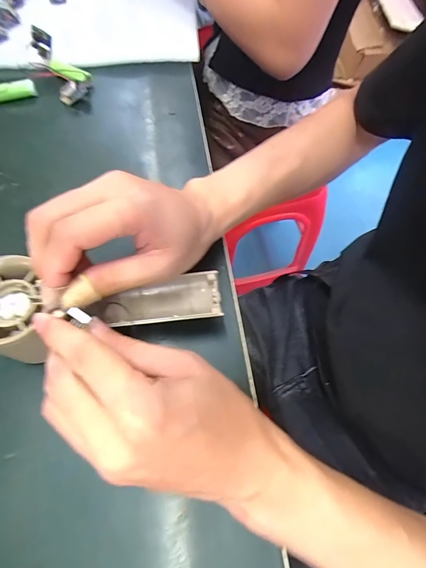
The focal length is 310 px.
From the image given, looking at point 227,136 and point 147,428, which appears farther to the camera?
point 227,136

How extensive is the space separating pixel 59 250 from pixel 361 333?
0.32 m

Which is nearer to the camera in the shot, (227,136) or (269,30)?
(269,30)

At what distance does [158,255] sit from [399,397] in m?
0.29

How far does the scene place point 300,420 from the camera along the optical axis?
1.203 feet

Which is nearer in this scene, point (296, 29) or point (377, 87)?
point (377, 87)

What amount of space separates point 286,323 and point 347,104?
0.25 meters

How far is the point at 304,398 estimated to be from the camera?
14.80 inches

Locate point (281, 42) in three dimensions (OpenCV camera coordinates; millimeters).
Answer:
(82, -289, 372)

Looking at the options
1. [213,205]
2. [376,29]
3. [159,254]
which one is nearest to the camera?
[159,254]

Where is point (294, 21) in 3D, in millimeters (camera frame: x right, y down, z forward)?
(94, -301, 357)

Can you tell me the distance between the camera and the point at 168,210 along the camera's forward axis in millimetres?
181

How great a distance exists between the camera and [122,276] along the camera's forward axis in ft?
0.59

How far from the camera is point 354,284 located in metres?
0.36

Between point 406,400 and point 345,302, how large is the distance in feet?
0.38

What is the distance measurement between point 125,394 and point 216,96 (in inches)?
23.27

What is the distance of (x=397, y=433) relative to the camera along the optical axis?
30.2 centimetres

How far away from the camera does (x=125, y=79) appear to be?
362mm

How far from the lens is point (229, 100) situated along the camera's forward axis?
54.8 centimetres

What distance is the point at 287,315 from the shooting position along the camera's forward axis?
0.41 meters

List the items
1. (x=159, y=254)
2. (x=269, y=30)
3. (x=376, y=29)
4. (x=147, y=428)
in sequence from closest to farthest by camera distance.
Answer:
(x=147, y=428) < (x=159, y=254) < (x=269, y=30) < (x=376, y=29)

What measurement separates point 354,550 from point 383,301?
252 mm

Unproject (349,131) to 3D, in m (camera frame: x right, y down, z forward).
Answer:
(0.138, -0.154, 0.314)
